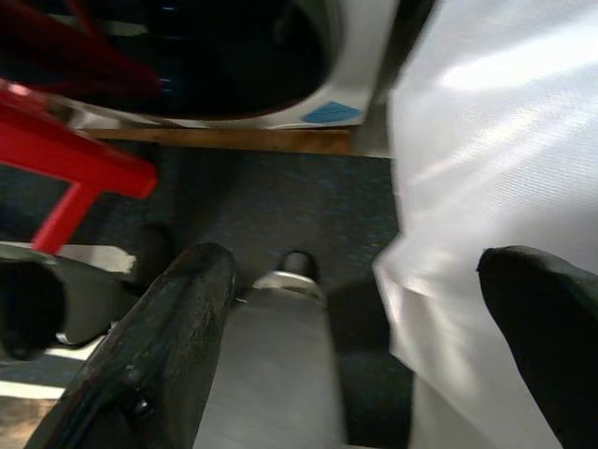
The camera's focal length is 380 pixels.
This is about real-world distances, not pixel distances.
the point at 264,237 → the point at 544,402 length:
22.9 in.
the point at 332,266 z distance from camera:
25.0 in.
the point at 263,251 ↔ the point at 332,266 distance:
4.7 in.
depth reading for the point at 397,389:
24.1 in.
the point at 264,237 z-depth:
25.6 in.
shallower of the point at 544,402 and the point at 382,375:
The point at 544,402.
